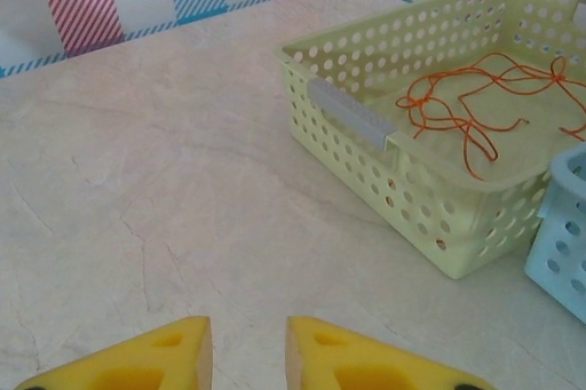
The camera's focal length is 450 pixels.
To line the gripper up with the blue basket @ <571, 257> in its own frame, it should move 0.166 m to the right and 0.067 m down.
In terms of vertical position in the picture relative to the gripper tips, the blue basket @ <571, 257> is further up.
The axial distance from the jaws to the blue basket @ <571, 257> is 0.117 m.
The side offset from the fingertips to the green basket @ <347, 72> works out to 0.090 m to the right.
